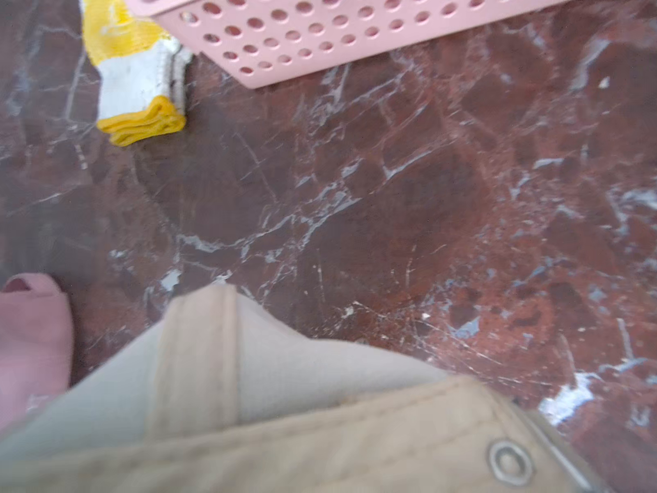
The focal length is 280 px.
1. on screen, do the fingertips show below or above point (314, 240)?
below
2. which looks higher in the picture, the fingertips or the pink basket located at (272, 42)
the pink basket located at (272, 42)
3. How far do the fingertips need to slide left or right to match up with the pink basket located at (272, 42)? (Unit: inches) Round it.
left: 2 inches
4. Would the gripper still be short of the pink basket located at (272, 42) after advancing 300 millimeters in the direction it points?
no
